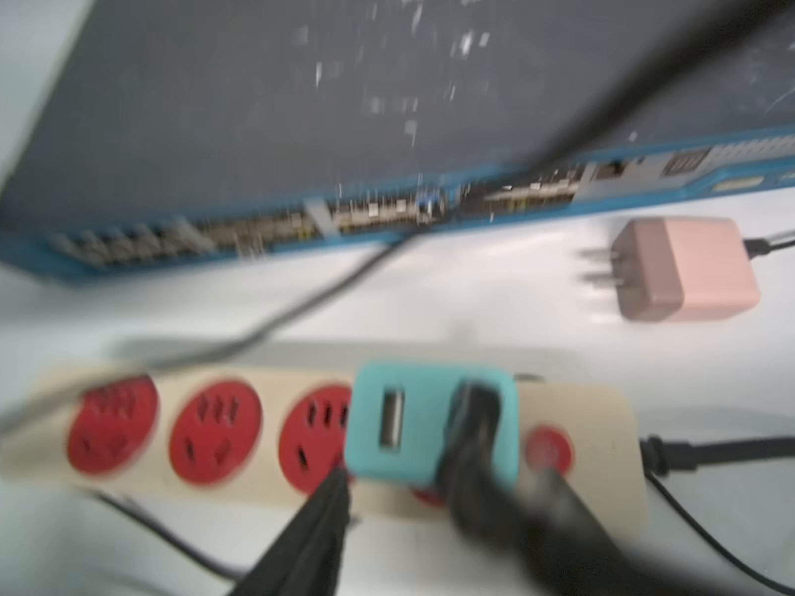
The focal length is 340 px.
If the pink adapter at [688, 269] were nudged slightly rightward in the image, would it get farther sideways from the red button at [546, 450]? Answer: Yes.
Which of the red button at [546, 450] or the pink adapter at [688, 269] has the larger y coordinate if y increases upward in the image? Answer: The pink adapter.
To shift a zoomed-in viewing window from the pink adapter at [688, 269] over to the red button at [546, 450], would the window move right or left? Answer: Left.
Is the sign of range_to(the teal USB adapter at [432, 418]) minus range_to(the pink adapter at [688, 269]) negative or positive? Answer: Negative.
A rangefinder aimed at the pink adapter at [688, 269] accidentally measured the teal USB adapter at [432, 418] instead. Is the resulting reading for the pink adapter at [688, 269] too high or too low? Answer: Too low.
